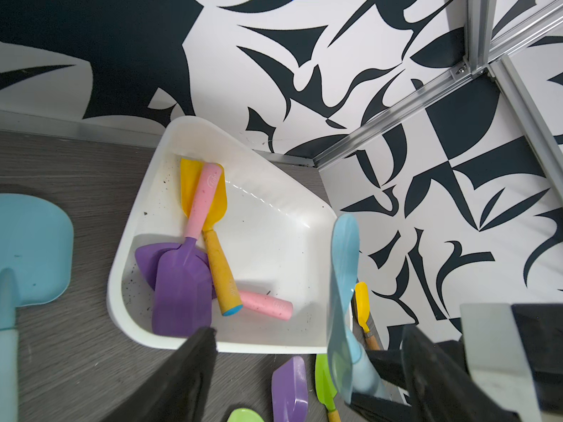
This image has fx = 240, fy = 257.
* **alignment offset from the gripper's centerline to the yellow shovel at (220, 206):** 0.12 metres to the left / 0.06 metres down
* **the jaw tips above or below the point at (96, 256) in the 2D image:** below
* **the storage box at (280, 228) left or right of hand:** left
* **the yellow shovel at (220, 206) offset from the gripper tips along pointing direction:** 0.23 metres
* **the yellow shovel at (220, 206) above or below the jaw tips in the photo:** above
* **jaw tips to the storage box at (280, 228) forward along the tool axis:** 0.33 metres
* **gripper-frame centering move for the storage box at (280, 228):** 0.04 metres to the left / 0.16 metres down
